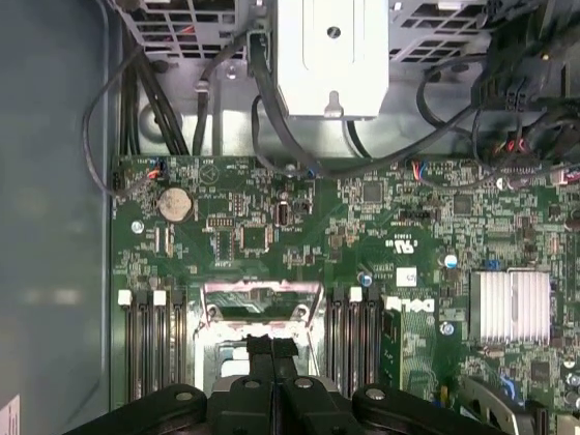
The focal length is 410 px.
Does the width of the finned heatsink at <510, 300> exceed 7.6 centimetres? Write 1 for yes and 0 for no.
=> 0
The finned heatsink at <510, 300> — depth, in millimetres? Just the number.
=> 251
